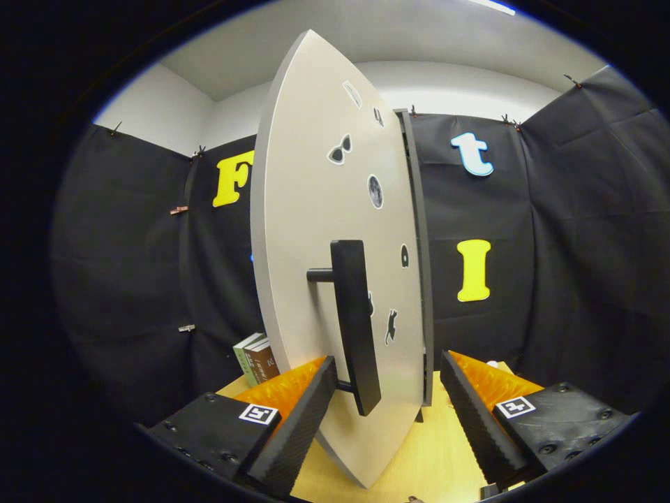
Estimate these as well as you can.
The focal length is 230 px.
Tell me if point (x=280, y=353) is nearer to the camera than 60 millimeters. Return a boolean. False
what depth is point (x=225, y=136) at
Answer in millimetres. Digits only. 1156
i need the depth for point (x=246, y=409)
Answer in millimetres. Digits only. 71
